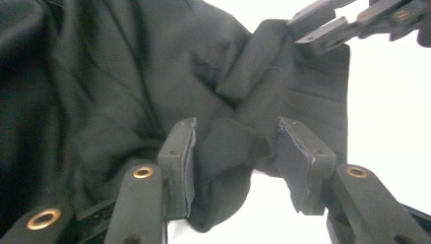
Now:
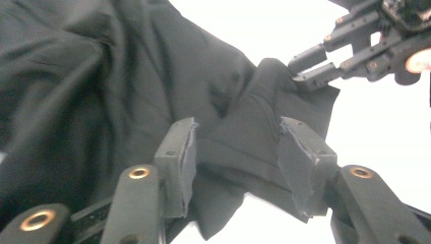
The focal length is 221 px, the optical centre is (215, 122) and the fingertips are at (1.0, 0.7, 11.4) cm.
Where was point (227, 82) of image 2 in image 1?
[214, 51]
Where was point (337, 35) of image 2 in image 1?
out of view
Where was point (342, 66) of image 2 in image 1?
[358, 19]
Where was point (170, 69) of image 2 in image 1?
[143, 38]
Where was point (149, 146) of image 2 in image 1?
[115, 133]
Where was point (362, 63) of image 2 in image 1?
[384, 13]
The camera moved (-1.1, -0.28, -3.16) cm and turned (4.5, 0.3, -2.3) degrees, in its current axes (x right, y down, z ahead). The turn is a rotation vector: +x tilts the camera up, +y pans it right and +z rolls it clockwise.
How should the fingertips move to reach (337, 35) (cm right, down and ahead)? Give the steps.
Match in image 1: out of view, so can't triangulate
Depth ≈ 22.4 cm
Right of the camera ≈ 12.5 cm
Down from the camera ≈ -8.9 cm
Offset = (right, down, depth) - fingertips = (12.5, -8.9, 22.4) - (1.0, 0.7, 11.4) = (11.5, -9.6, 11.0) cm
Between the fingers? no
